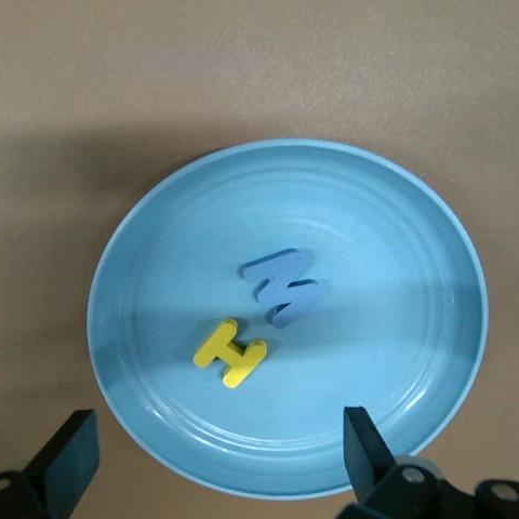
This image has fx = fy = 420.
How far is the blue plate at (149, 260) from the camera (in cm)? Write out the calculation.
True span: about 19.4 cm
Edges: (111, 410), (460, 225)
Apparent span = sqrt((460 - 111)^2 + (410 - 225)^2) = 395 px
Depth = focal length * true span / apparent span = 420 * 19.4 / 395 = 20.6 cm
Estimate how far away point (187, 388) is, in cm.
23.6
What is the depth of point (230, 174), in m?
0.195
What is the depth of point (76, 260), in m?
0.219
